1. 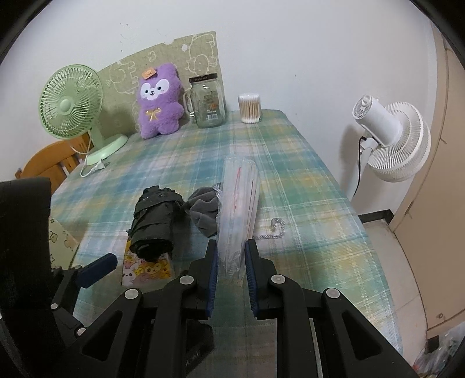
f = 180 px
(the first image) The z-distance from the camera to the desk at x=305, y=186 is 0.226 meters.
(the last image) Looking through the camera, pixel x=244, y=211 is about 0.132 meters away.
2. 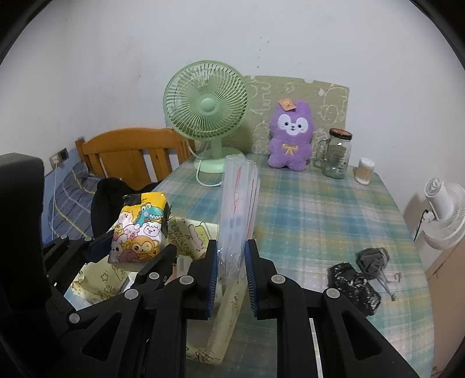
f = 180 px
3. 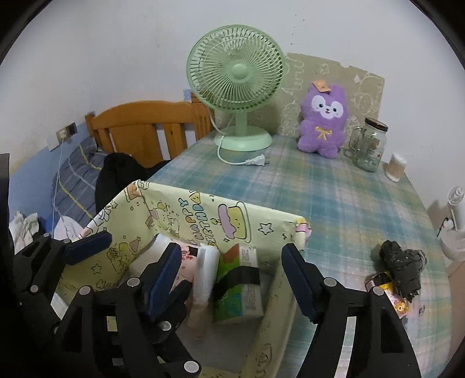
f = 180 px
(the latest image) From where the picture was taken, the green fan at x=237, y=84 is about 0.314 meters away.
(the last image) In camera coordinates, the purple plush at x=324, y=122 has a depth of 0.386 meters.
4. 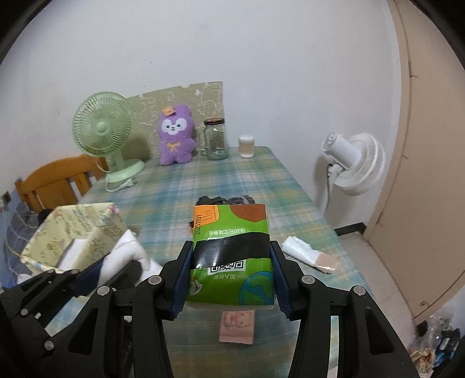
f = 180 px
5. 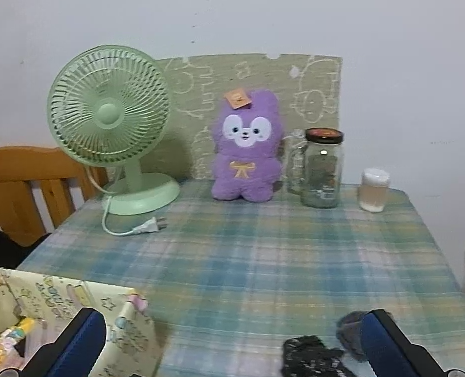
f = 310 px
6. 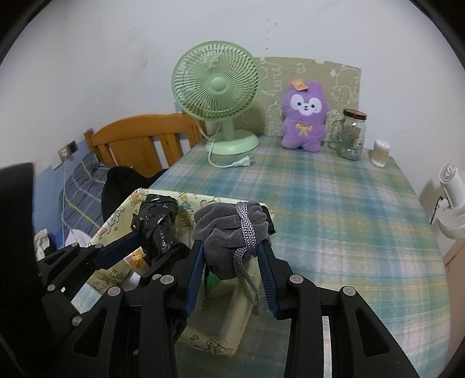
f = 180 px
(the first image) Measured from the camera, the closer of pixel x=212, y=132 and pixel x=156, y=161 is pixel x=156, y=161.
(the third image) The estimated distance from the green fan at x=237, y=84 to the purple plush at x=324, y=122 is 0.242 meters.
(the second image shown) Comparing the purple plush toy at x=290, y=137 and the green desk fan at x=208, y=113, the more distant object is the purple plush toy.
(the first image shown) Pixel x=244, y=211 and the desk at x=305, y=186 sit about 0.133 meters from each other.
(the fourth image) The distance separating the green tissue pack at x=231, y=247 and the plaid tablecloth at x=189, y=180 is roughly 0.426 meters.
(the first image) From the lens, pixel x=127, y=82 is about 0.418 meters away.
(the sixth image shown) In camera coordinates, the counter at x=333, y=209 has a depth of 0.297 meters.
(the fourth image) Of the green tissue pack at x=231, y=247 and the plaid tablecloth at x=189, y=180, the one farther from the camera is the plaid tablecloth.
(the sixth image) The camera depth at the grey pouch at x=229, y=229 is 0.121 meters.
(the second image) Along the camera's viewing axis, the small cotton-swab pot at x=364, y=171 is 0.423 meters out.
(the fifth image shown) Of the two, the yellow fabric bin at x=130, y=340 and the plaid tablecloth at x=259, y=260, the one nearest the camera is the yellow fabric bin.
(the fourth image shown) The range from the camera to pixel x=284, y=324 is 0.179 meters.
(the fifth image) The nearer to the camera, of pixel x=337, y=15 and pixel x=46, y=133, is pixel x=337, y=15.
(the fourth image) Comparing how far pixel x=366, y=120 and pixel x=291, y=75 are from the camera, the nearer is pixel x=291, y=75.
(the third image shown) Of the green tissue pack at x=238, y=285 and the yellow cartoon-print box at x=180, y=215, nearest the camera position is the green tissue pack.
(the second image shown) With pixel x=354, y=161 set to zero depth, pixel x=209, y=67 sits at -0.194 meters.
